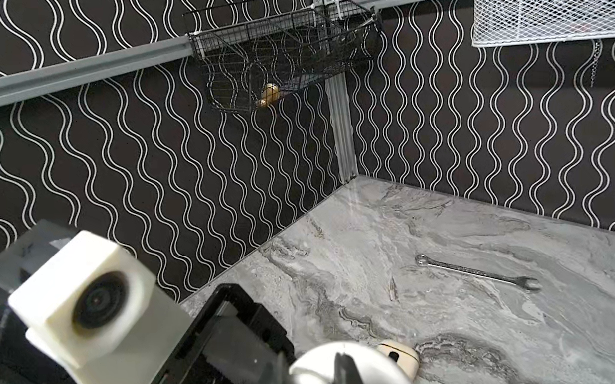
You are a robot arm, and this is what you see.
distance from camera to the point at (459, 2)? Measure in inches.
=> 23.9 in
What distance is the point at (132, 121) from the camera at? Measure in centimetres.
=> 54.8 cm
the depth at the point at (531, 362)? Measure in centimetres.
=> 39.8 cm
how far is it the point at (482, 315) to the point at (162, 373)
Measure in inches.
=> 17.5 in
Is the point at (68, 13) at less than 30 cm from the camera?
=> no
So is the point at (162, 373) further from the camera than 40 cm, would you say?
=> no
